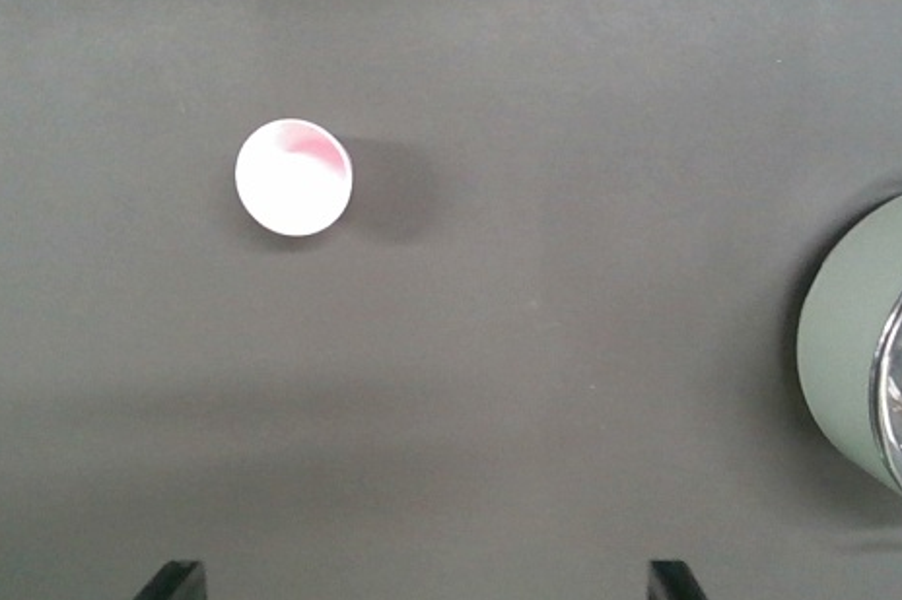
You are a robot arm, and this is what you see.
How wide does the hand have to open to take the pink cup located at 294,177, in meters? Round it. ~0.08 m
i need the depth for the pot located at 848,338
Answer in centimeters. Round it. ~52 cm
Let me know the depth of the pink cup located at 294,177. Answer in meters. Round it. ~0.55 m
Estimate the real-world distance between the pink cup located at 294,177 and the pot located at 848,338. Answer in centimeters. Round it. ~41 cm
